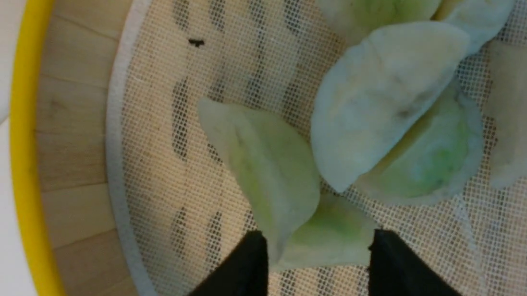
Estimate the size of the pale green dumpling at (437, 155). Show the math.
Actual span ≈ 4.1 cm
Endpoints: (391, 204), (479, 113)
Apparent span = √((479 - 391)² + (204 - 113)²) = 127 px
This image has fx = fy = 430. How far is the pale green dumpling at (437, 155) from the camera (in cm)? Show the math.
Distance = focal length · actual span / apparent span = 430 · 4.1 / 127 = 13.9 cm
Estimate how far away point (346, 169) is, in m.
0.141
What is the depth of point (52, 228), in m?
0.123
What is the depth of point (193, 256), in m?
0.156
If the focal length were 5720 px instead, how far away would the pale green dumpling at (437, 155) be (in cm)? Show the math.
Distance = focal length · actual span / apparent span = 5720 · 4.1 / 127 = 184.7 cm
